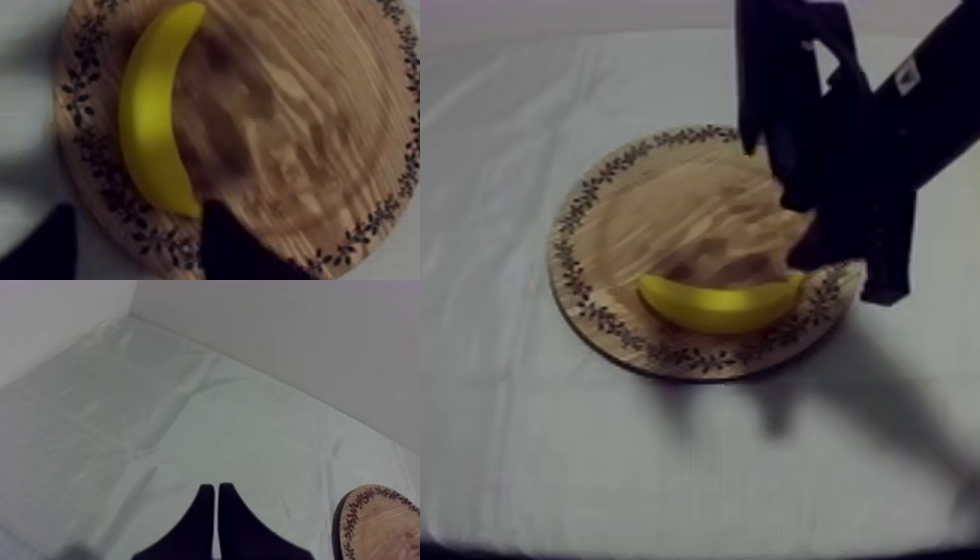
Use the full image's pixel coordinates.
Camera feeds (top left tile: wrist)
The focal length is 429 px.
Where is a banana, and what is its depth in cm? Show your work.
Position in the image: (154, 119)
Edge pixels: (159, 208), (162, 12)
Size in the image = √((162 − 159)² + (208 − 12)²) = 196 px
Actual size ≈ 12.3 cm
Depth = focal length × actual size / size in the image = 429 × 12.3 / 196 = 26.9 cm
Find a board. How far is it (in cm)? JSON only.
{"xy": [303, 76], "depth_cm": 29.8}
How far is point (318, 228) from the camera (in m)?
0.289
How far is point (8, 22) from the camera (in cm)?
27.2
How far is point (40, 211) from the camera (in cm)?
26.9
